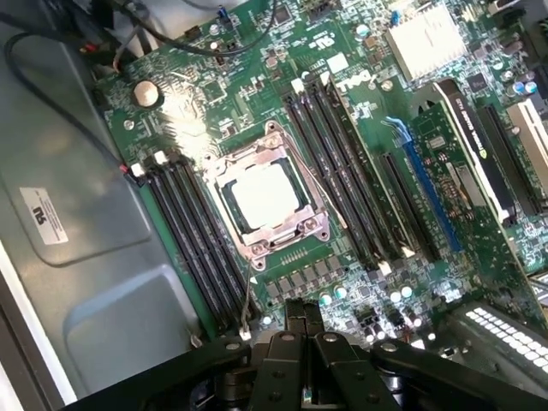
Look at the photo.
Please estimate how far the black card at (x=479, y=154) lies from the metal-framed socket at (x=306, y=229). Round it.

12 centimeters

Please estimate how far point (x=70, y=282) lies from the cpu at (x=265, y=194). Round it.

14 centimeters

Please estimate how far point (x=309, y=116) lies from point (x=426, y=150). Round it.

9 centimeters

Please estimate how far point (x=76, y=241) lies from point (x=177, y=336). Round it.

10 centimeters

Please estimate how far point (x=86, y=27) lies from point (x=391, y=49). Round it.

25 centimeters

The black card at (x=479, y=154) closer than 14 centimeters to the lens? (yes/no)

no

